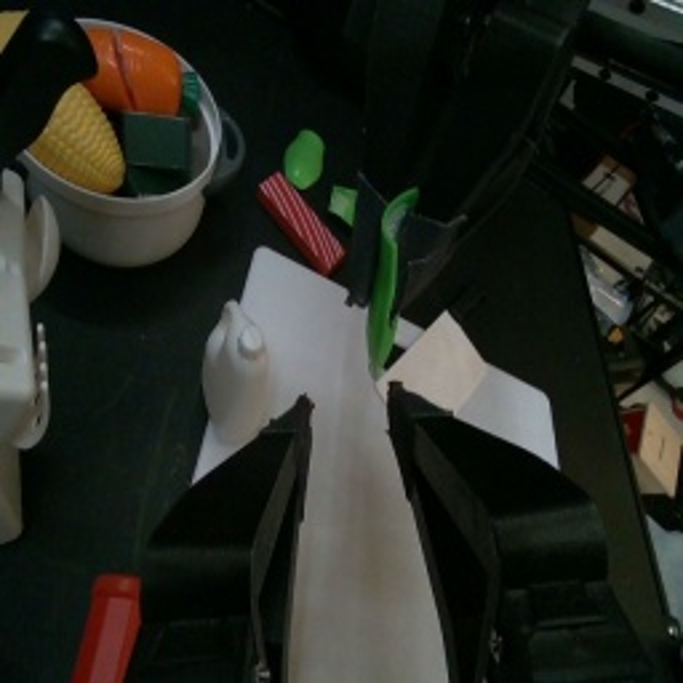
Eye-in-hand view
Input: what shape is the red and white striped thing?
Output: a rectangular block
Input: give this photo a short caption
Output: robot grippers over toy kitchen items
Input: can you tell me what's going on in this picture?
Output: black gripper jaws reach over a dark table with a white board, a small white bottle, a long green object and a white pot full of toy food.
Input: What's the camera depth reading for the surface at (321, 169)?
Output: roughly 0.339 m
